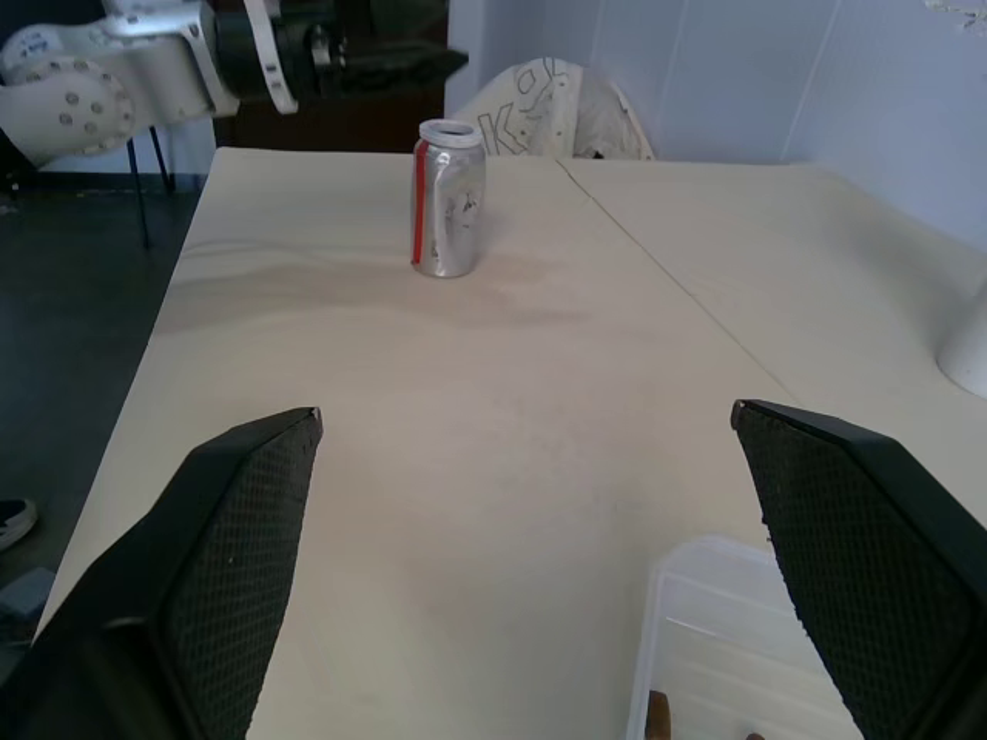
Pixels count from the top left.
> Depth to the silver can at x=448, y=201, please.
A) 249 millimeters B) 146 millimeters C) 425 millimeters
C) 425 millimeters
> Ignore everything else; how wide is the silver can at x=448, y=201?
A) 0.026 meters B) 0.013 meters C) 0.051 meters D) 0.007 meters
C) 0.051 meters
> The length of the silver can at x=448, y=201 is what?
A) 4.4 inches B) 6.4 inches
A) 4.4 inches
